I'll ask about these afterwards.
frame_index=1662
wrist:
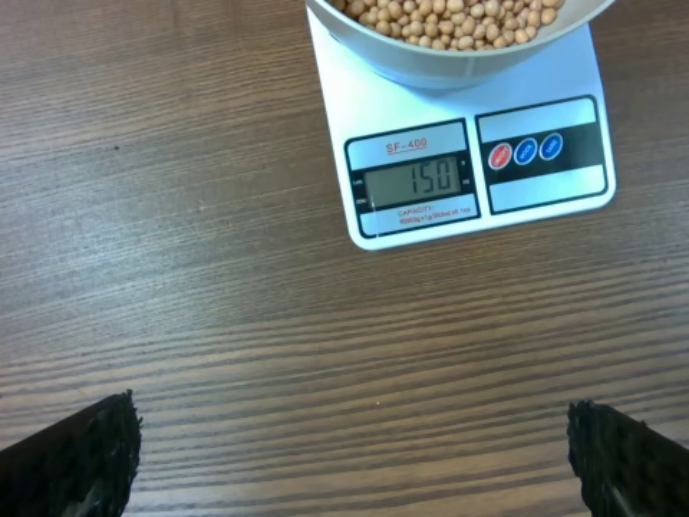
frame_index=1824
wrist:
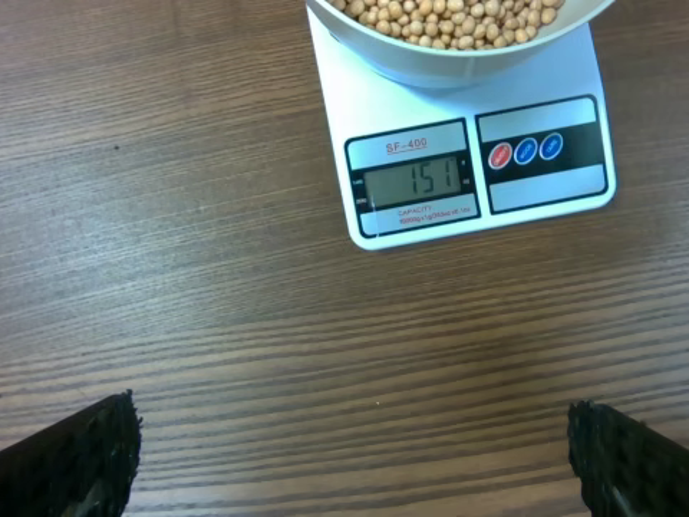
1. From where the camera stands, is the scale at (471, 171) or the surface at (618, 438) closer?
The surface at (618, 438)
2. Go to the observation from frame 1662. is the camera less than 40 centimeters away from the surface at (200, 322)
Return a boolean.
True
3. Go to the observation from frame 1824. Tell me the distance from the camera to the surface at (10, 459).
Approximately 6.8 centimeters
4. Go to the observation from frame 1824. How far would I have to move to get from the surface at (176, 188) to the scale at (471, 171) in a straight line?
Approximately 17.3 centimeters
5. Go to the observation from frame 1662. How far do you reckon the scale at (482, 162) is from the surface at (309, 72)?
Approximately 11.7 centimeters
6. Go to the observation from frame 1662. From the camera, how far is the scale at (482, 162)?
Approximately 25.3 centimeters
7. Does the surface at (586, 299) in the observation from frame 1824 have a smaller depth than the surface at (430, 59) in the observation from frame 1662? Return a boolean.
False
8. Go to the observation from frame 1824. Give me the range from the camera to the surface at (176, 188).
Approximately 28.3 centimeters
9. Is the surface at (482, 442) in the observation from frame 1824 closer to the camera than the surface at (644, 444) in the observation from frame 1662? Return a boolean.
False
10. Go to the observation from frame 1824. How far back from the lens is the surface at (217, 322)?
Approximately 27.8 centimeters
